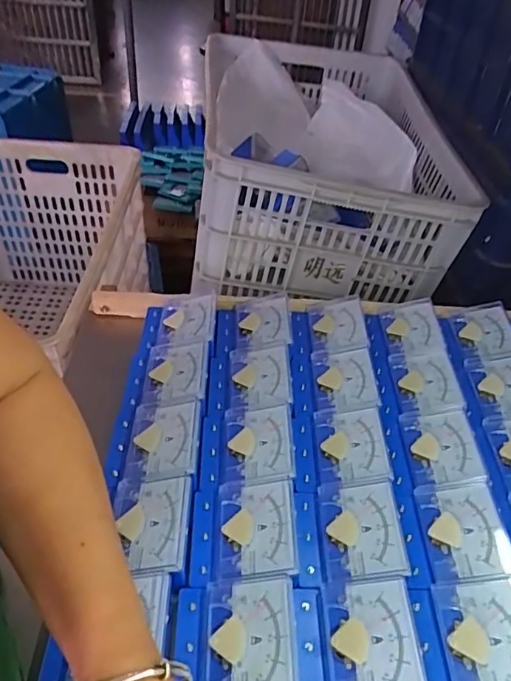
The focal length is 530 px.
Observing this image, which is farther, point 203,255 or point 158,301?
point 203,255

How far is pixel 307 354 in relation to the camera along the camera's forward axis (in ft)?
2.093

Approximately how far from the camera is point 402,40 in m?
1.509

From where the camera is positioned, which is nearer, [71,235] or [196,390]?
[196,390]

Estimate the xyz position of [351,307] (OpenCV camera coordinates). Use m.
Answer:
(0.123, -0.042, 0.678)

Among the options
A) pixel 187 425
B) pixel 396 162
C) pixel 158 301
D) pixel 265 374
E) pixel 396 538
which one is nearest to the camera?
pixel 396 538

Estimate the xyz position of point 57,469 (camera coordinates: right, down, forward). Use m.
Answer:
(-0.112, 0.073, 0.299)

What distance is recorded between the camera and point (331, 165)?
1.101m

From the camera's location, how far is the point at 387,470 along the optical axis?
0.507 metres

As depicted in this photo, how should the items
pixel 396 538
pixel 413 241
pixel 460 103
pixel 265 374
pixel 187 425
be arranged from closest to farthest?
pixel 396 538 < pixel 187 425 < pixel 265 374 < pixel 413 241 < pixel 460 103

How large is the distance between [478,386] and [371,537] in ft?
0.804

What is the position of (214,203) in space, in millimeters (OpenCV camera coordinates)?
(-60, -200, 768)

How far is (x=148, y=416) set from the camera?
0.550m

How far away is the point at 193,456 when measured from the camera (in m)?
0.505

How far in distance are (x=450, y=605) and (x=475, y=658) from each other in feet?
0.129

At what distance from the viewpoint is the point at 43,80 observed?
1473mm

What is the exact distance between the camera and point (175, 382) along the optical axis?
57.7cm

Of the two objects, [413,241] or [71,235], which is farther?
[71,235]

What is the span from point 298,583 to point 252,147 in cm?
65.7

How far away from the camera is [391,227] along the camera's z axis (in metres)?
0.766

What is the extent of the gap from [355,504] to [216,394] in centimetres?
19.4

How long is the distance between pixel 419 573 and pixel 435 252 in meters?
0.496

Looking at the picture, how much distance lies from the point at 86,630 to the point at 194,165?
1.566 meters
